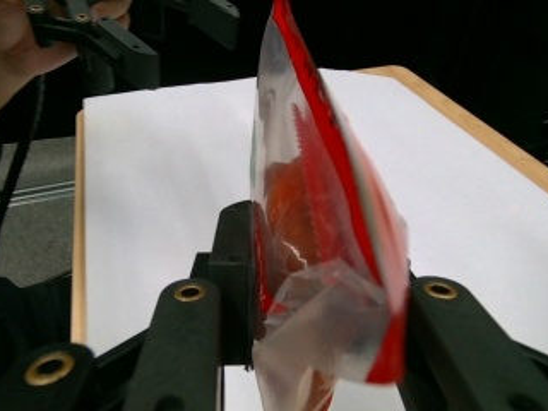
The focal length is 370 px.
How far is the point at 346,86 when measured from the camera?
0.620 metres

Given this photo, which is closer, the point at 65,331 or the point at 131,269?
the point at 131,269

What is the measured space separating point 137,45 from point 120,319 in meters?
0.215

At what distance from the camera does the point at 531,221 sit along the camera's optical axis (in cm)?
40.8

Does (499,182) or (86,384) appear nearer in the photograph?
(86,384)

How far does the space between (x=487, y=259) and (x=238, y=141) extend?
313 mm

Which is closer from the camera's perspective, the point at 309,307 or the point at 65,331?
the point at 309,307

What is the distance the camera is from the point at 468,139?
0.519 metres

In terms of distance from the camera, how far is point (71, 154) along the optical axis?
151.5cm

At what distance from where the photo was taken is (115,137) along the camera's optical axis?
48.2 centimetres

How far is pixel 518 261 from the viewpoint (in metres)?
0.367

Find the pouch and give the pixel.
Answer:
(317, 197)

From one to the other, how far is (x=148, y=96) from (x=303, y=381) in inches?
22.12

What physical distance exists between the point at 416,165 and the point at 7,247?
1.265m

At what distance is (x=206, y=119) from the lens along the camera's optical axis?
0.526 meters

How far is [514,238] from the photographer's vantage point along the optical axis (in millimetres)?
389

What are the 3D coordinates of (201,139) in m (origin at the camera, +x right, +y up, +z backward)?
(-0.097, 0.087, -0.489)

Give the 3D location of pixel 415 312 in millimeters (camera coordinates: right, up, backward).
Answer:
(27, -20, -72)
